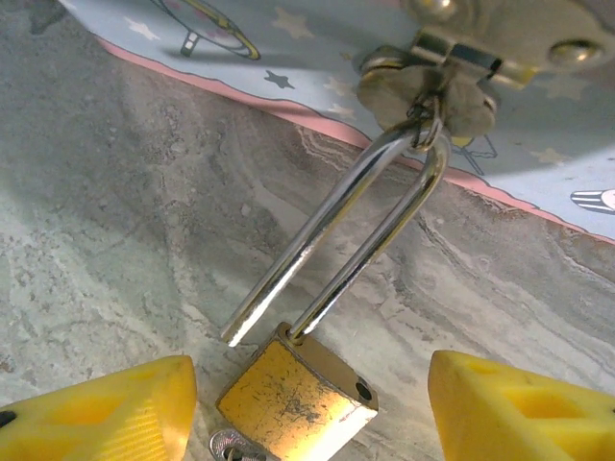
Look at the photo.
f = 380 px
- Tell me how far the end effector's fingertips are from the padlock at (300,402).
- 1.2 centimetres.
